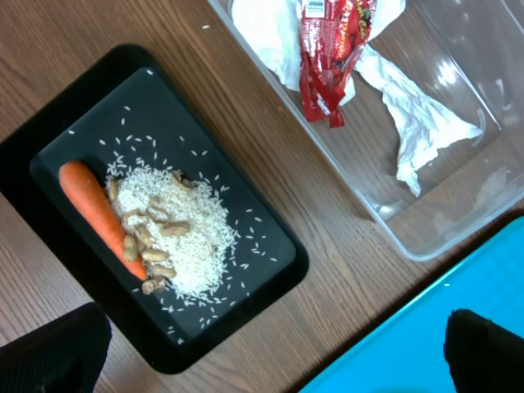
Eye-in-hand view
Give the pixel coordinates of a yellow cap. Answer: can't see any yellow cap
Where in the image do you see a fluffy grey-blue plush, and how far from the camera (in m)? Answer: not visible
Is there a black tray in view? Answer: yes
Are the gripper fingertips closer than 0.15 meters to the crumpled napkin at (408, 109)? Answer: no
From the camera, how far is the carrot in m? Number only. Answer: 0.342
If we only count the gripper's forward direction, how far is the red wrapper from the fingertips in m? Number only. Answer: 0.269
